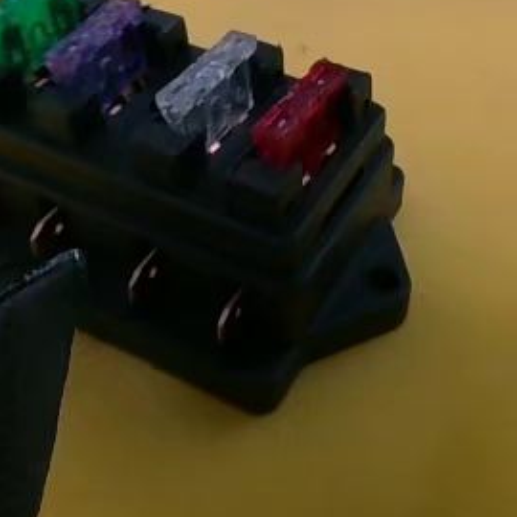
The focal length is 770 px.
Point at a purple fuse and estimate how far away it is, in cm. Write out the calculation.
Location: (100, 62)
Edge pixels: (80, 23), (130, 83)
Size in the image = sqrt((130 - 80)^2 + (83 - 23)^2) = 78 px
True size: about 1.2 cm
Depth = focal length * true size / size in the image = 770 * 1.2 / 78 = 11.8 cm
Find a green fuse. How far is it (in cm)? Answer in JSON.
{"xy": [35, 14], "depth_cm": 11.9}
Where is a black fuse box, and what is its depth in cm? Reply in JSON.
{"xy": [240, 269], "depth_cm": 10.3}
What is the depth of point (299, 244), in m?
0.100
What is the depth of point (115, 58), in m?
0.117
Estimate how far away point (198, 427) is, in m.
0.107
